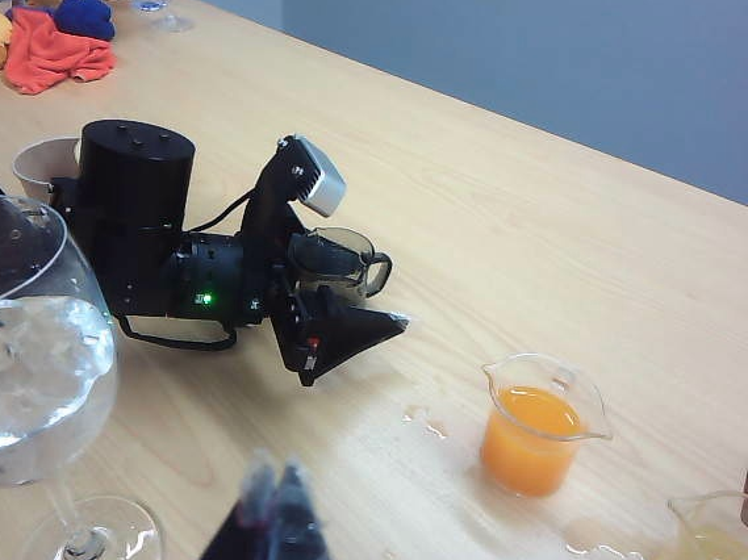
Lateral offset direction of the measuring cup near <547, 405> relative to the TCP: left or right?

Right.

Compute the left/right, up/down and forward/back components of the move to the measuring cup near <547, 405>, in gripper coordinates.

12.6 cm to the right, then 17.5 cm down, then 18.5 cm forward.

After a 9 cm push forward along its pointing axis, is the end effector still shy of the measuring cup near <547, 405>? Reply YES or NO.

YES.

